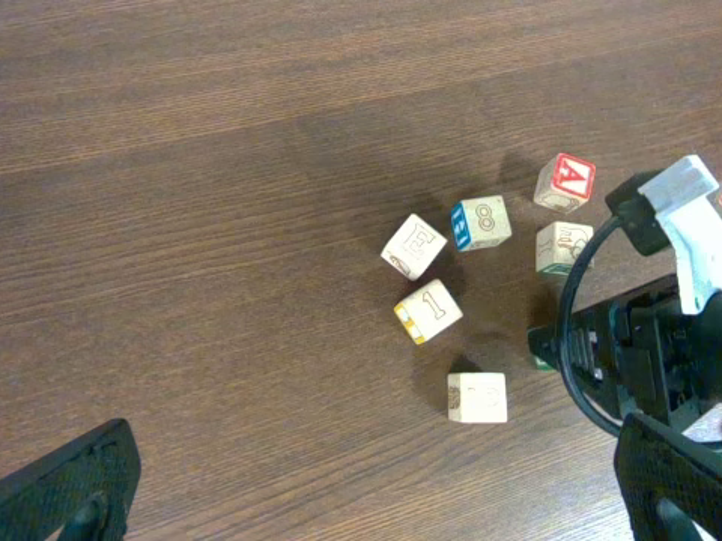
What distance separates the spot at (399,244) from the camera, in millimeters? 323 mm
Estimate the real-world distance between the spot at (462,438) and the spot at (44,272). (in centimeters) 29.8 cm
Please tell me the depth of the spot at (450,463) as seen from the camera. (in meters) 0.322 m
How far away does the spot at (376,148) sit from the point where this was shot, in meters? 0.374 m
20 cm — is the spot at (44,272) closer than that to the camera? no
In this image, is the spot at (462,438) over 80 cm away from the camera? no
